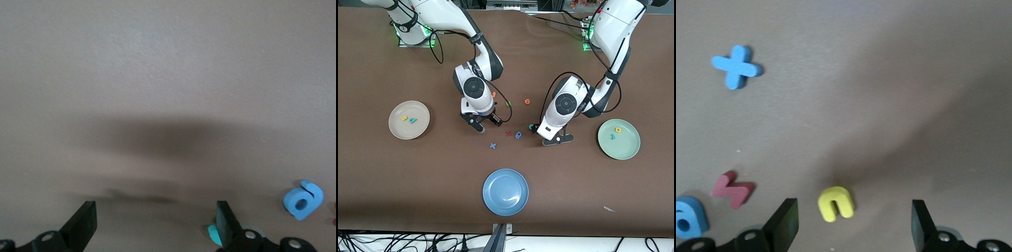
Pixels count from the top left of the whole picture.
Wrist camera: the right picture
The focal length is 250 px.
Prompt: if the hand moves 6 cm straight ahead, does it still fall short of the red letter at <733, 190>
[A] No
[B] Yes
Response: [A] No

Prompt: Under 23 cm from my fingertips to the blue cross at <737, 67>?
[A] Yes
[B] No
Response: [A] Yes

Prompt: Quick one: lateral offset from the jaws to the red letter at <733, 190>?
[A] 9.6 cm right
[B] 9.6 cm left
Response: [B] 9.6 cm left

